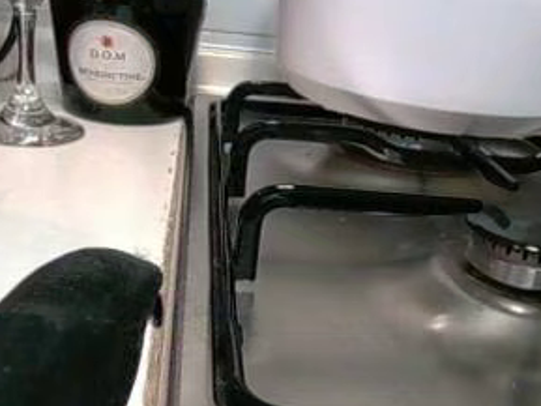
the point at (487,259) distance from viewpoint = 30.2 cm.
lens-to-point at (165,395) distance = 22.7 cm.
the point at (221,251) z distance from camera = 30.4 cm.
the point at (395,90) depth estimate = 38.1 cm.
the point at (73,403) z-depth = 7.3 cm.
depth of the point at (401,105) = 38.3 cm.
